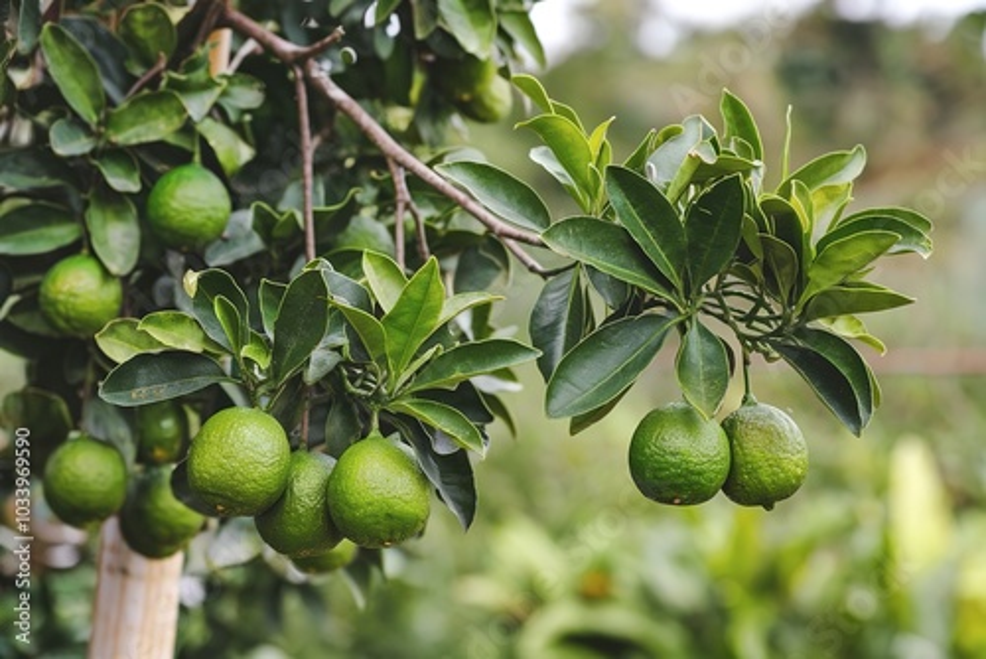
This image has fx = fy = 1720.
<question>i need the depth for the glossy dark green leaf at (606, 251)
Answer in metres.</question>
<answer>0.812 metres</answer>
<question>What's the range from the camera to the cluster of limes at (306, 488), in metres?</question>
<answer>0.788 metres</answer>
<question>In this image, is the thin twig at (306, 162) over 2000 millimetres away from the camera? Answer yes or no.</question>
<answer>no</answer>
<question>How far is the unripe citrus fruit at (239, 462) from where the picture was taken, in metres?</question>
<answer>0.767 metres</answer>
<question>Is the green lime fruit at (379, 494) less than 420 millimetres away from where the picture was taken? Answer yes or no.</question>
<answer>no</answer>
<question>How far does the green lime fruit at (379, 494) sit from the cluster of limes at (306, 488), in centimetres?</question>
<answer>4.0 centimetres</answer>
